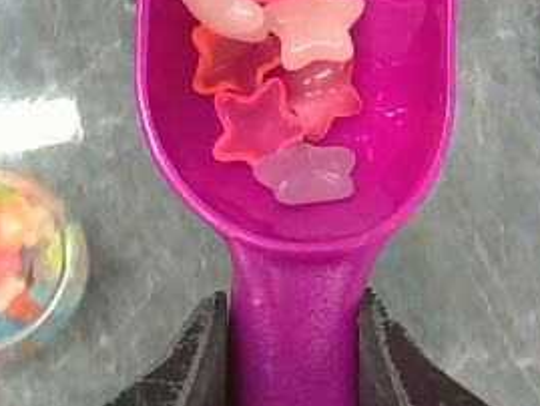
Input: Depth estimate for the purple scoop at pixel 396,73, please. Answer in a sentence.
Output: The purple scoop at pixel 396,73 lies at roughly 13.9 centimeters from the camera.
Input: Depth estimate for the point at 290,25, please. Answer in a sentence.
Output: The point at 290,25 lies at roughly 14.0 centimeters from the camera.
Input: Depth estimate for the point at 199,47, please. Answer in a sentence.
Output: The point at 199,47 lies at roughly 14.1 centimeters from the camera.
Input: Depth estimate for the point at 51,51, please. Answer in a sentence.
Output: The point at 51,51 lies at roughly 40.2 centimeters from the camera.
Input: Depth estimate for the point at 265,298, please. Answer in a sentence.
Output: The point at 265,298 lies at roughly 12.9 centimeters from the camera.
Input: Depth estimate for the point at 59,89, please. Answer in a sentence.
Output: The point at 59,89 lies at roughly 39.9 centimeters from the camera.
